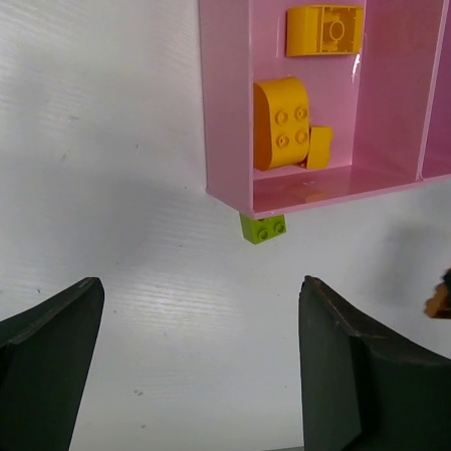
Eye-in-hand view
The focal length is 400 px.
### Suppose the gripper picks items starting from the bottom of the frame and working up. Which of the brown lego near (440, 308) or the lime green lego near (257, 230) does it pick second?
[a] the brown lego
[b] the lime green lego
b

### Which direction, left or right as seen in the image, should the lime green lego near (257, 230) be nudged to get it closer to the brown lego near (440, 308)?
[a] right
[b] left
a

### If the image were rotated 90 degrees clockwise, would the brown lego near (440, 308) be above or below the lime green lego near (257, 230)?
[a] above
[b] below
b

